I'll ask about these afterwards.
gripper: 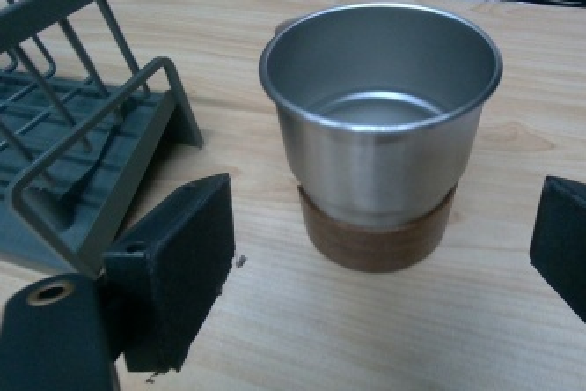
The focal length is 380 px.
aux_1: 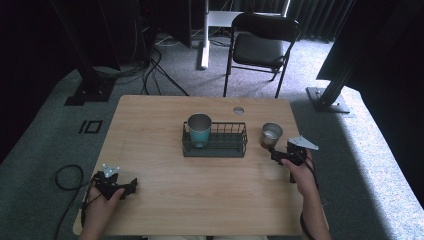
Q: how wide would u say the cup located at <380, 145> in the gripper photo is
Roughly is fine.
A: Probably around 7 centimeters.
